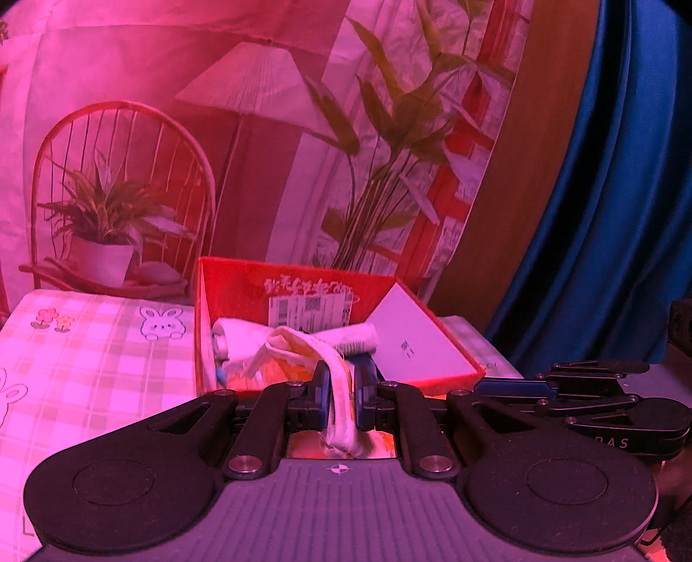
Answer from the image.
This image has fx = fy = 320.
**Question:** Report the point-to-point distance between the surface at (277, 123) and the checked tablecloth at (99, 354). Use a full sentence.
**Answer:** The direct distance between the surface at (277, 123) and the checked tablecloth at (99, 354) works out to 42.8 cm.

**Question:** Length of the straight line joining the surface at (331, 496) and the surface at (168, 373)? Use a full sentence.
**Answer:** The distance from the surface at (331, 496) to the surface at (168, 373) is 37.6 cm.

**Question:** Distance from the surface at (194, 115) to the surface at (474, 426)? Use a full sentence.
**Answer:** The direct distance between the surface at (474, 426) and the surface at (194, 115) works out to 52.4 cm.

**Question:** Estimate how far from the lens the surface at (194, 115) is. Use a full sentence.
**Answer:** The photo places the surface at (194, 115) at a depth of 41.4 cm.

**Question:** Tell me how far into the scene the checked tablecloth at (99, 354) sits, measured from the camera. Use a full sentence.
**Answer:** The camera is separated from the checked tablecloth at (99, 354) by 32.1 cm.

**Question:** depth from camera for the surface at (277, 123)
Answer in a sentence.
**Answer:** The distance between the camera and the surface at (277, 123) comes out to 46.4 cm.

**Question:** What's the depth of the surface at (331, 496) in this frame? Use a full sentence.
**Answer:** In camera coordinates, the surface at (331, 496) has a depth of 5.0 cm.

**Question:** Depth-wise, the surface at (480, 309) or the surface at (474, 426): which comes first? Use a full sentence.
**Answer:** Checking the surface at (480, 309) against the surface at (474, 426), the one with less depth is the surface at (474, 426).

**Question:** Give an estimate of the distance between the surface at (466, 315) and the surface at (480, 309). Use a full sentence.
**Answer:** The distance of the surface at (466, 315) from the surface at (480, 309) is about 4.5 cm.

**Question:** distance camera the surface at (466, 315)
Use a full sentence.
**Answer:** By my estimate, the surface at (466, 315) is 82.2 cm from the camera.

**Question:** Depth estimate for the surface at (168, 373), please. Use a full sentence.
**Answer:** From the viewpoint of this photo, the surface at (168, 373) is 34.7 cm away.

